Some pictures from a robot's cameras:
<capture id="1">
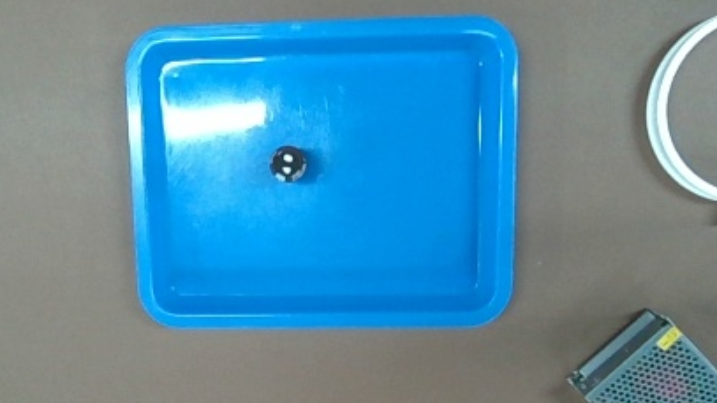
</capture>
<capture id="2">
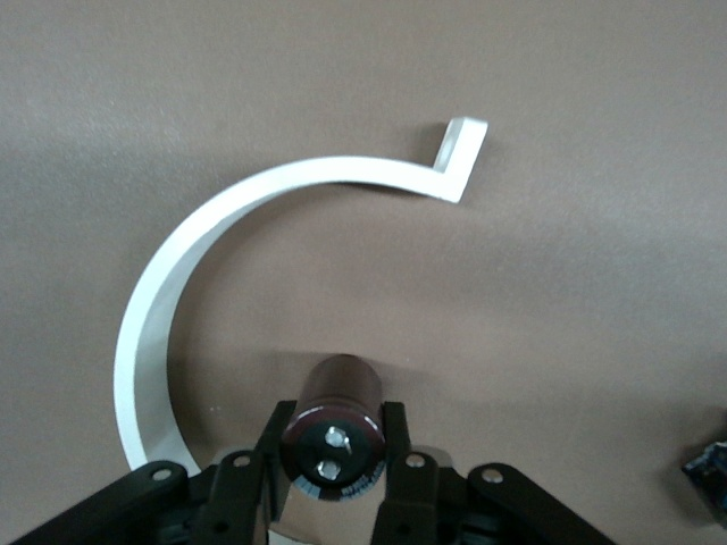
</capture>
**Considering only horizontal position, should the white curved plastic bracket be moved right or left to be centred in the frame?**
Right

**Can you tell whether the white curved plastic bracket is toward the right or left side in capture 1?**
Right

